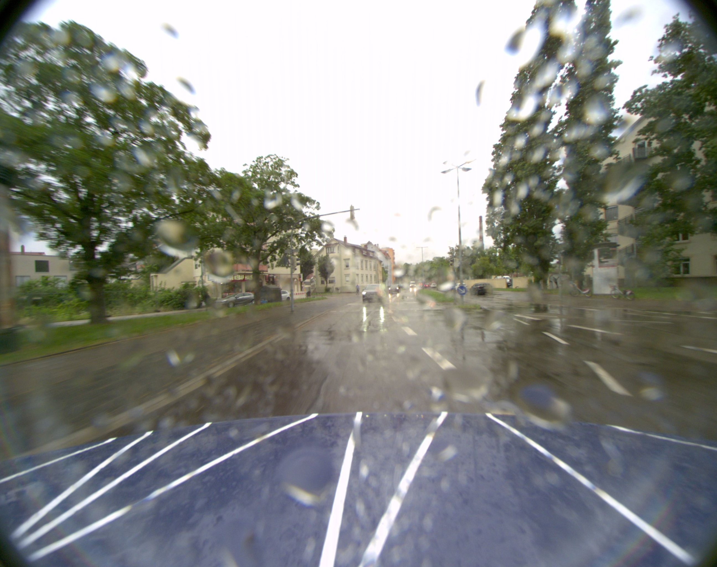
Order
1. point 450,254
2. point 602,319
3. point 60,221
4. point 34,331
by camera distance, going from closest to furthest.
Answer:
point 34,331, point 60,221, point 602,319, point 450,254

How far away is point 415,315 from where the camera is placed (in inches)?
520

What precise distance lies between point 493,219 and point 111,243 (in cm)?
3244

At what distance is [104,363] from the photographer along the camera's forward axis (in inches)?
219

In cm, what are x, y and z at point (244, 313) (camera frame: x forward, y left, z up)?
(1403, 645, -154)

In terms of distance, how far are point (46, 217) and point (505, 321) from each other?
61.0 ft

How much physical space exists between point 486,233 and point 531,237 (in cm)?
448

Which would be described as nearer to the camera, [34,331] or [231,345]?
[231,345]

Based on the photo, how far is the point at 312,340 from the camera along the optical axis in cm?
764

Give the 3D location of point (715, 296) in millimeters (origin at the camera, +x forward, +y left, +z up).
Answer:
(16367, -23118, -661)

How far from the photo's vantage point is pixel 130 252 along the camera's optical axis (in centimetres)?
992

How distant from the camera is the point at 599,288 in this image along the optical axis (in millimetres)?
19296

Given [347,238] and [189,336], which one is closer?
[189,336]

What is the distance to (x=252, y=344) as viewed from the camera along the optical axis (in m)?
7.12

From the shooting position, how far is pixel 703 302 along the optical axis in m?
13.9

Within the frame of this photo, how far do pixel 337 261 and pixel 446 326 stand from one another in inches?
1950

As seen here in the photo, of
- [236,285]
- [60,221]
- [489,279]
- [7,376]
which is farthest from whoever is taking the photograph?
[489,279]

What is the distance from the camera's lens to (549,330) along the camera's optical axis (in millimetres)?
27679

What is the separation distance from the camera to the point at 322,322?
1109 centimetres

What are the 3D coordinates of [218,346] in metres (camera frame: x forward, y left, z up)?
(7.04, 3.94, -1.67)

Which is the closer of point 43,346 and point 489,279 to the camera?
point 43,346

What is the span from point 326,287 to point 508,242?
116 feet

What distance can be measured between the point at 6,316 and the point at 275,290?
1606cm
